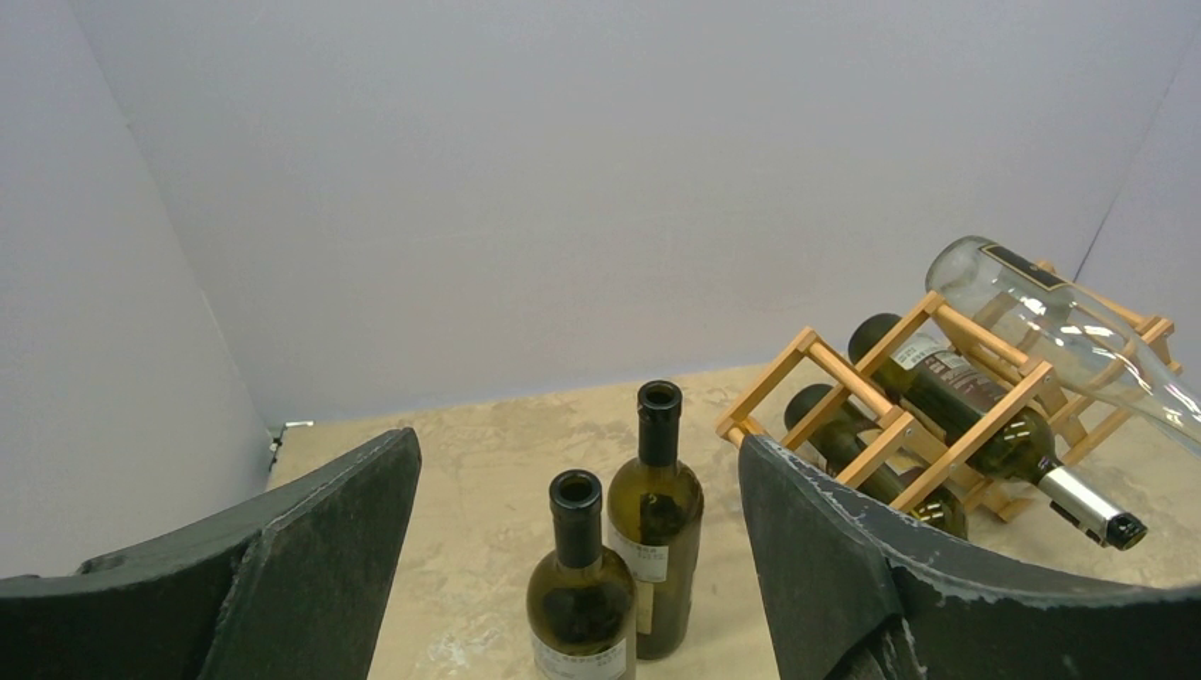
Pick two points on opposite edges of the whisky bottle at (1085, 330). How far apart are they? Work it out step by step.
True span ~ 7.3 cm
Edge pixels: (1056, 372), (1104, 304)
Span in the image = sqrt((1104 - 1056)**2 + (372 - 304)**2) = 83 px
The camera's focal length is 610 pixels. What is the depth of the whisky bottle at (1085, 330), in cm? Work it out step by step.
Depth = focal length * true span / span in the image = 610 * 7.3 / 83 = 53.7 cm
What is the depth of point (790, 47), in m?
0.657
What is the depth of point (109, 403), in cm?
52.0
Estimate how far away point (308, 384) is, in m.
0.787
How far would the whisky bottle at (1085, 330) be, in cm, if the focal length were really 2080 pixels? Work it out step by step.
Depth = focal length * true span / span in the image = 2080 * 7.3 / 83 = 182.9 cm
